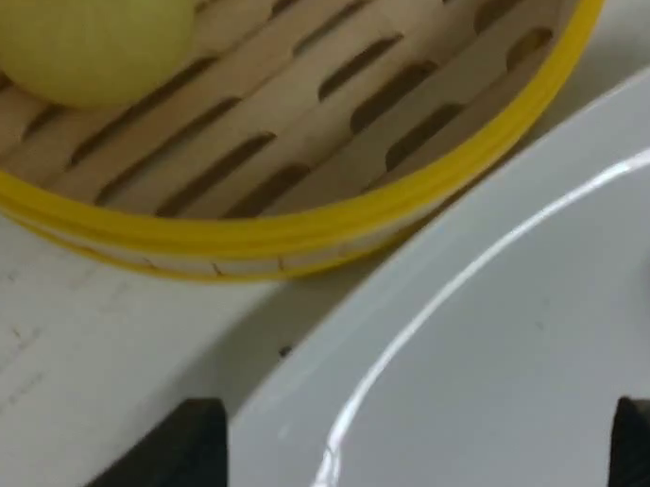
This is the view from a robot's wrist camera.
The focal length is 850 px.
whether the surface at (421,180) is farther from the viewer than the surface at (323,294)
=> No
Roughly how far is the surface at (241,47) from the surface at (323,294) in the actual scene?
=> Estimated: 0.081 metres.
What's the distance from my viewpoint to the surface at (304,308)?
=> The camera is 0.276 metres from the surface at (304,308).
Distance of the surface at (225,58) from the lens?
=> Roughly 0.259 metres.
